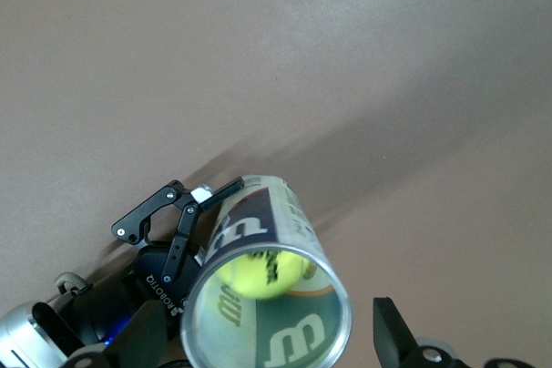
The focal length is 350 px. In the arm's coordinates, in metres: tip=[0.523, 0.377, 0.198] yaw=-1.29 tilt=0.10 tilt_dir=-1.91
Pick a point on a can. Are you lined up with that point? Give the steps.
Can: at (278, 343)
Spot straight below the gripper: (268, 257)
Error right in the picture ≈ 0.004 m
Error up in the picture ≈ -0.038 m
Picture right, in the arm's axes = (cos(yaw), sin(yaw)) = (cos(-1.29), sin(-1.29)) = (0.277, -0.961)
Picture up, in the arm's axes = (-sin(yaw), cos(yaw)) = (0.961, 0.277)
Move = error right × picture right + error up × picture up = 0.004 × (0.277, -0.961) + (-0.038) × (0.961, 0.277) = (-0.035, -0.014) m
New position = tip + move = (0.523, 0.377) + (-0.035, -0.014) = (0.488, 0.363) m
Distance to move = √((-0.035)² + (-0.014)²) = 0.038 m
Lined up (within 0.02 m)? 0.038 ≥ 0.02, so no
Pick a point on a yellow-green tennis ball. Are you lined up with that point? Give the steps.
Yellow-green tennis ball: at (260, 274)
Spot straight below the gripper: (268, 257)
Error right in the picture ≈ -0.005 m
Error up in the picture ≈ -0.010 m
Picture right, in the arm's axes = (cos(yaw), sin(yaw)) = (cos(-1.29), sin(-1.29)) = (0.277, -0.961)
Picture up, in the arm's axes = (-sin(yaw), cos(yaw)) = (0.961, 0.277)
Move = error right × picture right + error up × picture up = -0.005 × (0.277, -0.961) + (-0.010) × (0.961, 0.277) = (-0.011, 0.002) m
New position = tip + move = (0.523, 0.377) + (-0.011, 0.002) = (0.512, 0.379) m
Distance to move = √((-0.011)² + 0.002²) = 0.011 m
Lined up (within 0.02 m)? 0.011 < 0.02, so yes
